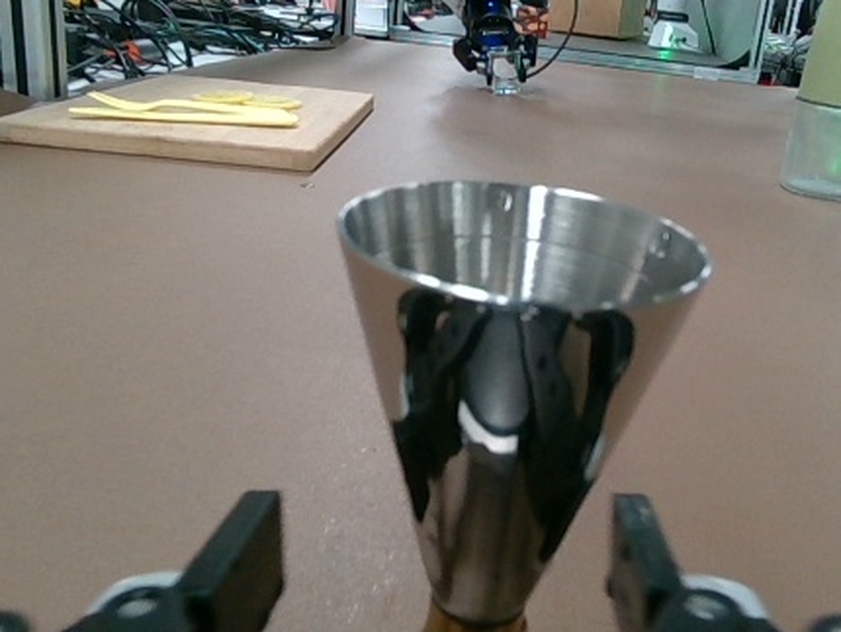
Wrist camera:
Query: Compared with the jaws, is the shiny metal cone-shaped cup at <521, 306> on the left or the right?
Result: right
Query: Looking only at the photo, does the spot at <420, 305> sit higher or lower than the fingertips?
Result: higher
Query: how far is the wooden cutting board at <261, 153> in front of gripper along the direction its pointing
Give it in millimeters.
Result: 407
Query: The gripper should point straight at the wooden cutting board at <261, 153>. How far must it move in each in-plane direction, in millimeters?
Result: left: 165, then up: 88
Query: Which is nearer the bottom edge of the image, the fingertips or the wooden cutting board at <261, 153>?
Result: the fingertips
